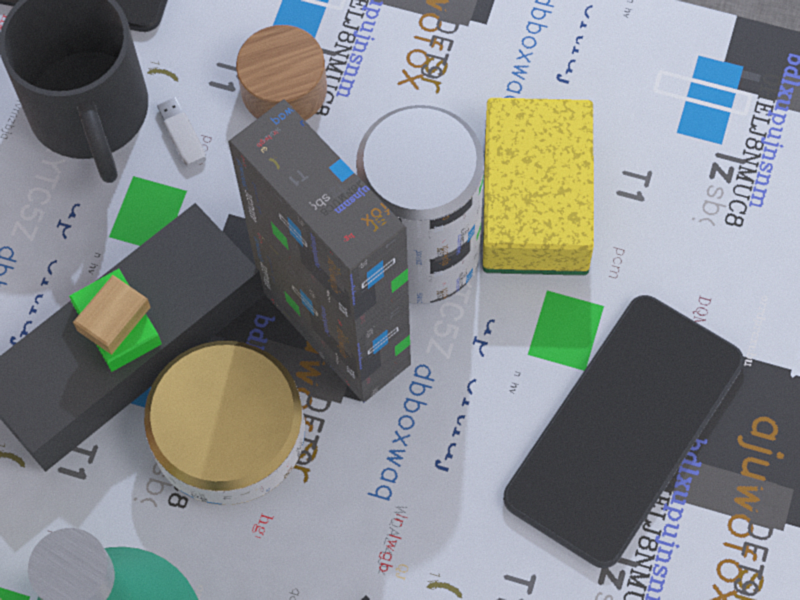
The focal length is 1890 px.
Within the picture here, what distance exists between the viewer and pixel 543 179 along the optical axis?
1.057 meters

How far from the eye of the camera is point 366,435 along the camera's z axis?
1.044 meters

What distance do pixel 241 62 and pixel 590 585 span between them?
36.0 cm

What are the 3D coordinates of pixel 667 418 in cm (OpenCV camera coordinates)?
(14.6, 6.5, 103.7)

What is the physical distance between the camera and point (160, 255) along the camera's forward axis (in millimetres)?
1049

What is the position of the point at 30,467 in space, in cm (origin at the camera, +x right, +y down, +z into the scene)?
(-20.3, 9.2, 104.1)

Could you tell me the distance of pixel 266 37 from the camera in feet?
3.623

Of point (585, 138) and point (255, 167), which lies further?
point (585, 138)

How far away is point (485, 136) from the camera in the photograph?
43.01 inches

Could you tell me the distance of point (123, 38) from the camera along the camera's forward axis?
1.093 meters

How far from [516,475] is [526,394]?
0.165 ft

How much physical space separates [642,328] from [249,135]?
274 mm

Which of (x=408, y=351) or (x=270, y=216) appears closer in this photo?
(x=270, y=216)

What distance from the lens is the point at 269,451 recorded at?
39.58 inches

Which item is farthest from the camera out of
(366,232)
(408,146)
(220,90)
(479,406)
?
(220,90)

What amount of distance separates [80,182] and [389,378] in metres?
0.220

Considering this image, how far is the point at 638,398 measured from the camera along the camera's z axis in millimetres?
1041
